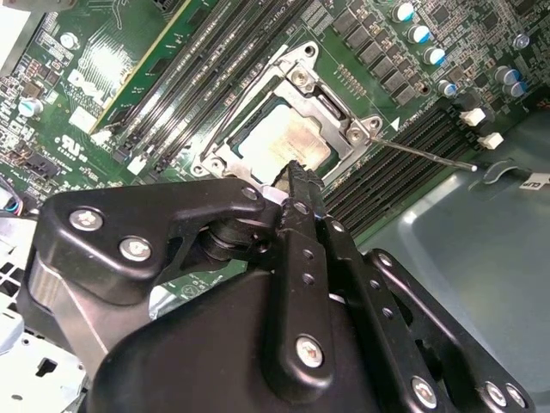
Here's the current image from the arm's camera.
In this image, the point at <267, 196> is behind the point at <406, 381> by roughly 65 mm.
Comparing the point at <70, 264> and the point at <455, 147>, the smaller distance from the camera belongs to the point at <70, 264>.
The point at <111, 339> lies at roughly 63 mm from the camera.
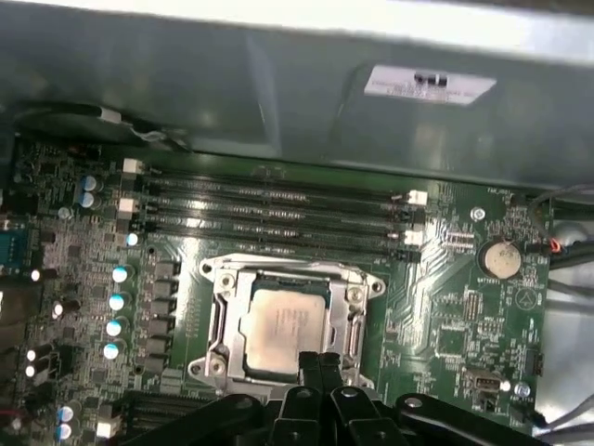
In this image, the point at <386, 149> is behind the point at <169, 54> by roughly 66 mm.
Comparing the point at <121, 222> and the point at <214, 405>, the smaller distance from the camera belongs to the point at <214, 405>.
The point at <308, 267> lies at roughly 202 mm from the camera.
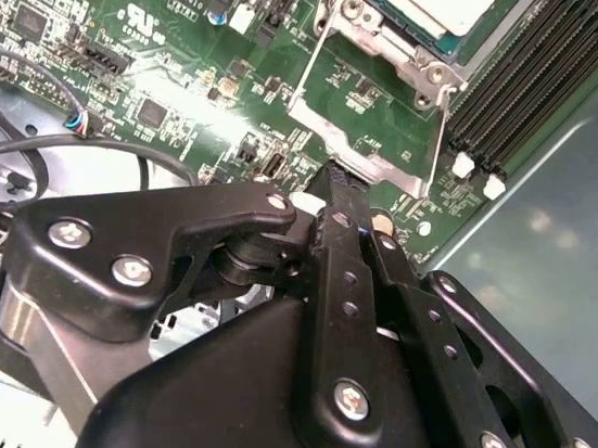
In this image, the point at <157, 54> is behind the point at <276, 333> by roughly 108 mm.
Comparing the point at <277, 367> and the point at <316, 278>, the smaller distance from the camera belongs to the point at <277, 367>.
The point at <128, 303> lies at roughly 65 mm from the camera.
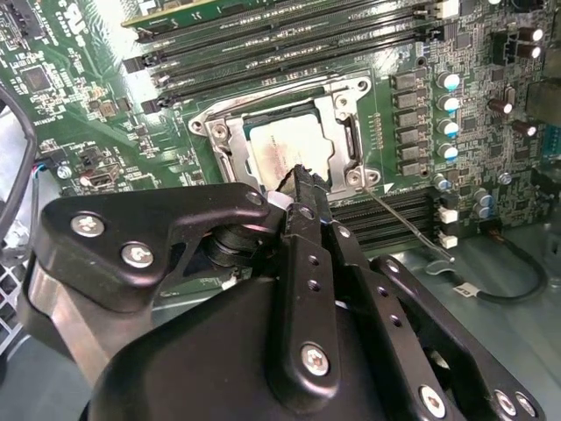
In this image, the point at <436, 152> is behind the point at <46, 286> by roughly 139 mm.
Comparing the point at <380, 95> and the point at <117, 247>, the smaller distance from the camera belongs to the point at <117, 247>.
The point at <112, 133> lies at roughly 198 mm from the camera.
